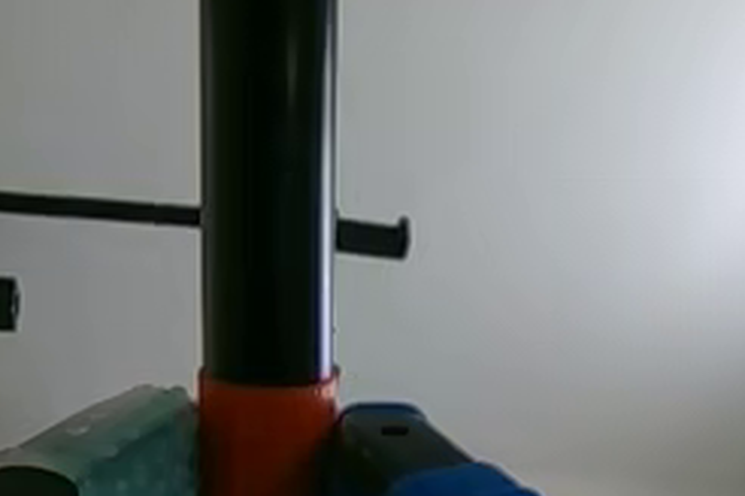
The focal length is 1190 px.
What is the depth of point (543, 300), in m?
2.070
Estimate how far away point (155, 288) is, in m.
2.046
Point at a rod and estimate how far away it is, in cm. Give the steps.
Location: (264, 143)
Edges: (201, 414), (331, 414)
Size in the image = 331 - 201 = 130 px
Actual size ≈ 1.3 cm
Depth = focal length · actual size / size in the image = 1190 · 1.3 / 130 = 11.9 cm
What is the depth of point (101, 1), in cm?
146.7
